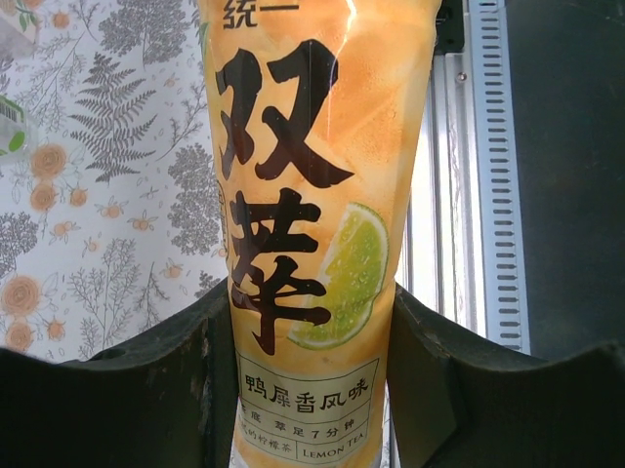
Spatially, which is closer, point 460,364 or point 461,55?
point 460,364

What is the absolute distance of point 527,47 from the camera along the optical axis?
0.418m

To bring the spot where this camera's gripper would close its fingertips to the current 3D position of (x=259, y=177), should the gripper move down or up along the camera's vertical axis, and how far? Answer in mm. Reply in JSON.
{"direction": "up", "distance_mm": 32}

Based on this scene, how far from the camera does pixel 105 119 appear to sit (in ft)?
1.389

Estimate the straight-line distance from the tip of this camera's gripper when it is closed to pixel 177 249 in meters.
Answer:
0.281

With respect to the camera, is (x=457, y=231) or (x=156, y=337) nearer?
(x=156, y=337)

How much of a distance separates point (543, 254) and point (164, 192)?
1.292ft

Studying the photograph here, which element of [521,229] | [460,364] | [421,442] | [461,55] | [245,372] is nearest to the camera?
[460,364]

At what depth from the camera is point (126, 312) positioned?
385 millimetres

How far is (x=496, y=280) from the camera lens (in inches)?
14.80

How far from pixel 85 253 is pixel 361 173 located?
0.399 metres

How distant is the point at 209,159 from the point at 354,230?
13.78 inches

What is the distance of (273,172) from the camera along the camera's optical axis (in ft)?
0.278

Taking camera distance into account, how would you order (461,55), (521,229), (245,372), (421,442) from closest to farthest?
(421,442) → (245,372) → (521,229) → (461,55)

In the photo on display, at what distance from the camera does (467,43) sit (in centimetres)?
42.1

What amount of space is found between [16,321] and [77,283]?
7.2 cm

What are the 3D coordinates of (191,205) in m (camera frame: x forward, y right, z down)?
(0.402, -0.123, -0.031)

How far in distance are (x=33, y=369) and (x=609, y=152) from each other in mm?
502

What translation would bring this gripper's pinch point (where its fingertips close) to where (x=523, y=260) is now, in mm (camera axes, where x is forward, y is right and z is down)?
(229, 213, 7)

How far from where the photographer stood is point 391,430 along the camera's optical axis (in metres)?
0.358

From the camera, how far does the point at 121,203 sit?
0.405 m

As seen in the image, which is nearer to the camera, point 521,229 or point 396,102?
point 396,102

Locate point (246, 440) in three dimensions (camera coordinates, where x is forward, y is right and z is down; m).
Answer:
(0.127, -0.021, 0.069)

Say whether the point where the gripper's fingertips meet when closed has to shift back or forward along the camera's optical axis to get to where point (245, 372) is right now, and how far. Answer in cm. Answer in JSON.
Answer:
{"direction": "back", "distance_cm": 3.5}

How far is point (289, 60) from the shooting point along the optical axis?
0.075m

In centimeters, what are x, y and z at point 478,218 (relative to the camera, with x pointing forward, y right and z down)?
(38.7, 17.2, -1.6)

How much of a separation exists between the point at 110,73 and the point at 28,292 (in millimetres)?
255
